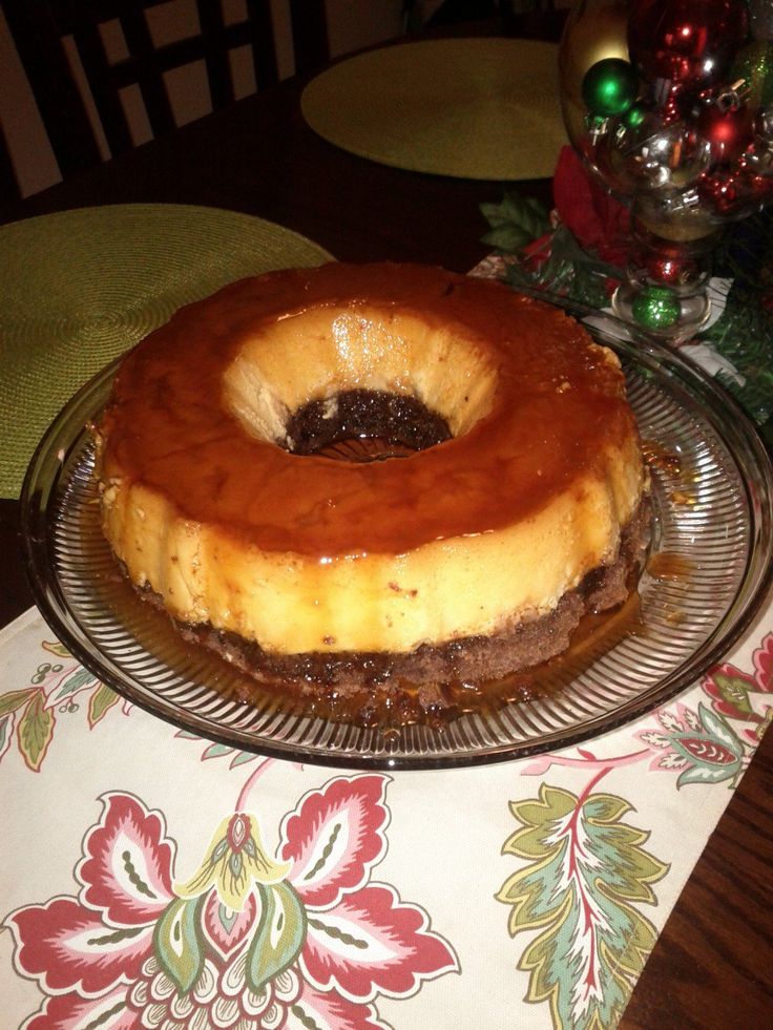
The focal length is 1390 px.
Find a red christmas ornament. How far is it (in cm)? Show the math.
Location: (726, 131)
Edge pixels: (711, 104), (739, 156)
Apparent span = sqrt((739 - 711)^2 + (156 - 104)^2) = 59 px
Real span: about 3.7 cm
Distance = focal length * real span / apparent span = 1390 * 3.7 / 59 = 87.2 cm
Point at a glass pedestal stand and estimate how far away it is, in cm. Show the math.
Location: (667, 270)
Edge pixels: (663, 339), (672, 198)
Apparent span = sqrt((672 - 663)^2 + (339 - 198)^2) = 141 px
Real span: about 10.0 cm
Distance = focal length * real span / apparent span = 1390 * 10.0 / 141 = 98.6 cm
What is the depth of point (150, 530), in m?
0.81
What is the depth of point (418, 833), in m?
0.74
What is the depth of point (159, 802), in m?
0.76
